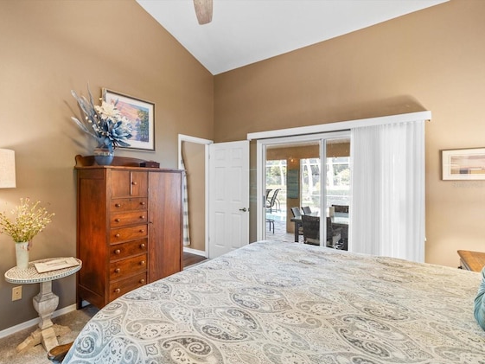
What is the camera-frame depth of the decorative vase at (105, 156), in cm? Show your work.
Edge pixels: (94, 156), (114, 156)
Actual span across the view ≈ 20.9 cm
Span in the image = 114 − 94 = 20 px
Focal length ≈ 250 px
Depth = focal length × actual span / span in the image = 250 × 20.9 / 20 = 261.2 cm
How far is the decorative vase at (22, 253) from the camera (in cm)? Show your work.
Edge pixels: (22, 241), (22, 269)
Actual span across the view ≈ 23.3 cm
Span in the image = 269 − 241 = 28 px
Depth = focal length × actual span / span in the image = 250 × 23.3 / 28 = 208.0 cm
